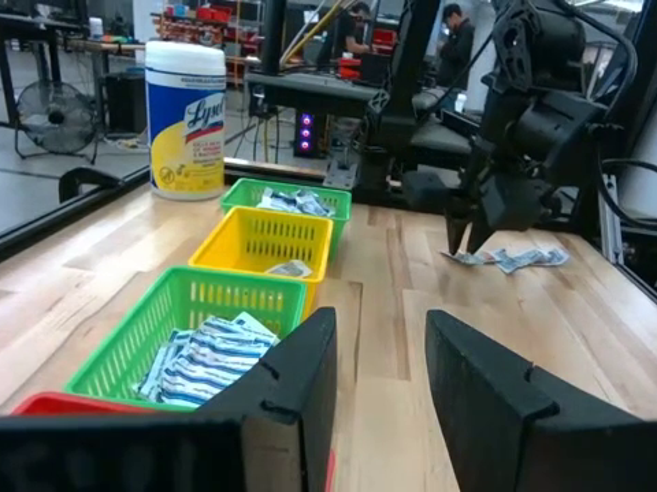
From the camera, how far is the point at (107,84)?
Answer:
The camera is 128 in from the point at (107,84).
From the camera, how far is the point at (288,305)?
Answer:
The camera is 15 in from the point at (288,305).
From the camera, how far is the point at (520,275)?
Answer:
The camera is 22 in from the point at (520,275).
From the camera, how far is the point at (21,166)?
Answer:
The camera is 109 in from the point at (21,166).
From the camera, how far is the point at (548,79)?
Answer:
The camera is 15 in from the point at (548,79).
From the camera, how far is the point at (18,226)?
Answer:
The camera is 20 in from the point at (18,226).
